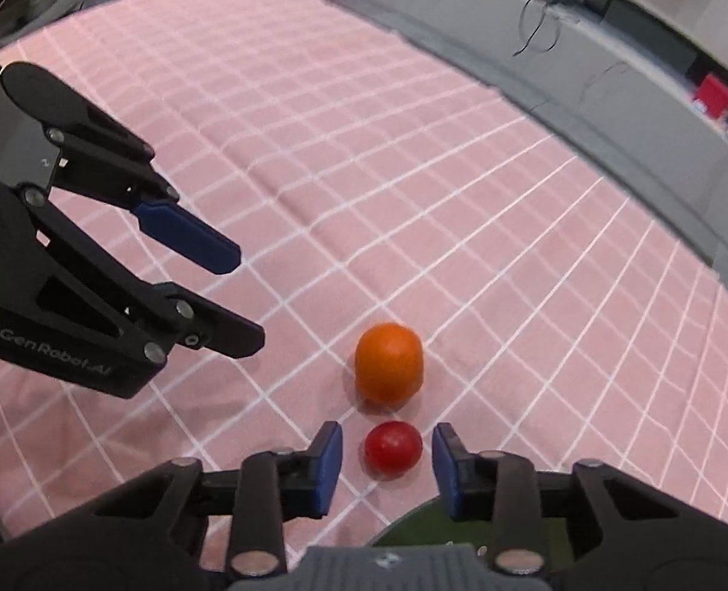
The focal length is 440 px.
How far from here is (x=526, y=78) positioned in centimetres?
146.7

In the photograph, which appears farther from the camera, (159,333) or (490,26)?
(490,26)

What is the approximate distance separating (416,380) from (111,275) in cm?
16.0

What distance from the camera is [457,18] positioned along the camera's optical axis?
1505 mm

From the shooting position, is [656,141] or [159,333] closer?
[159,333]

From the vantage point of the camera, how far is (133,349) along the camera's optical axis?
111mm

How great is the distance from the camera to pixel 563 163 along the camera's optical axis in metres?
0.44

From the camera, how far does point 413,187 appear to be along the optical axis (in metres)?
0.37

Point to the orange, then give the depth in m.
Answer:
(389, 365), 0.227 m

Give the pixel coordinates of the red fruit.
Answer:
[392, 449]

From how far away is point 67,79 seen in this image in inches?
15.67

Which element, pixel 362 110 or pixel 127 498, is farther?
pixel 362 110

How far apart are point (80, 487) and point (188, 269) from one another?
0.502 ft

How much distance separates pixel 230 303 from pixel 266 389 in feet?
0.20

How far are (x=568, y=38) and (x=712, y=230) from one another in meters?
0.84

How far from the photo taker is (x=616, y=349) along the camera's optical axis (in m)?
0.31

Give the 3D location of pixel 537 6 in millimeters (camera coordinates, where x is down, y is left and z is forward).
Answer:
(-1030, -587, 1264)

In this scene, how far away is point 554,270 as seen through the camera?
34.3cm

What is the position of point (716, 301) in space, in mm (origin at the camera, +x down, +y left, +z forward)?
(0, -375, 375)
